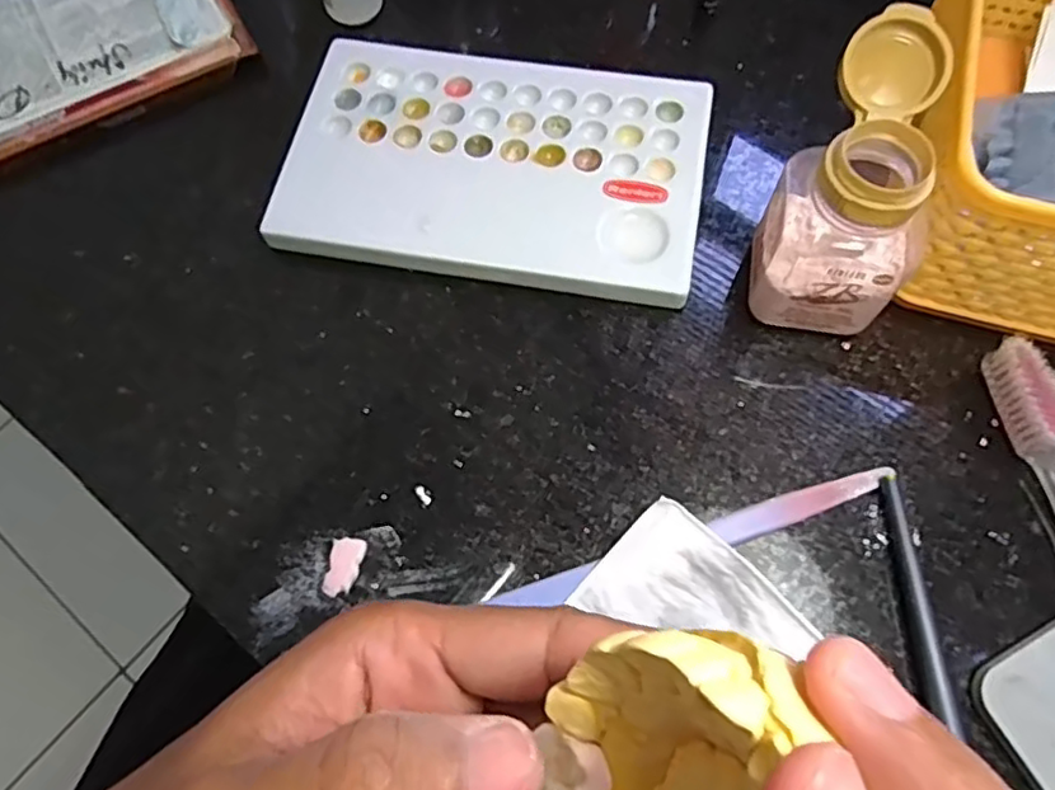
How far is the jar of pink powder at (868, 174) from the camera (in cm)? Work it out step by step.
Edge pixels: (927, 8), (784, 327)
Physical span ≈ 11.0 cm
Apparent span = √((927 - 784)² + (327 - 8)²) = 350 px
Focal length ≈ 740 px
Depth = focal length × physical span / apparent span = 740 × 11.0 / 350 = 23.3 cm
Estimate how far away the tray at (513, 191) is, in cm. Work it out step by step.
Edge pixels: (293, 140), (702, 197)
Physical span ≈ 15.6 cm
Apparent span = √((702 - 293)² + (197 - 140)²) = 413 px
Depth = focal length × physical span / apparent span = 740 × 15.6 / 413 = 28.0 cm
